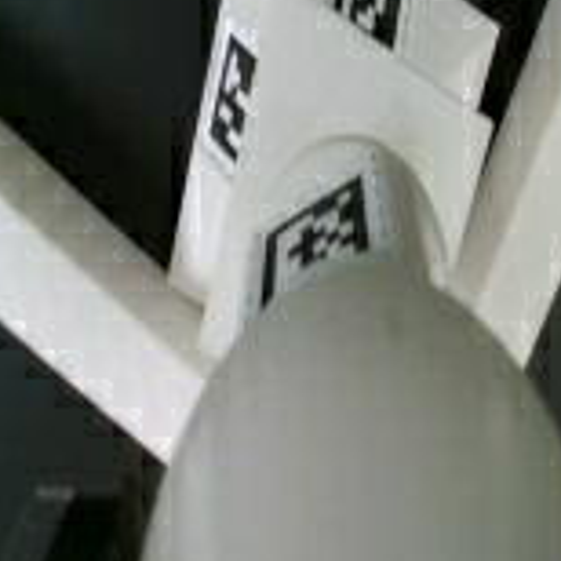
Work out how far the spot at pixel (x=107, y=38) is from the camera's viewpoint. 19.3cm.
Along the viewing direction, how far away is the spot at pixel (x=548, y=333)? 20.9cm.
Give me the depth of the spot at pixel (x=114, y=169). 20.1cm.
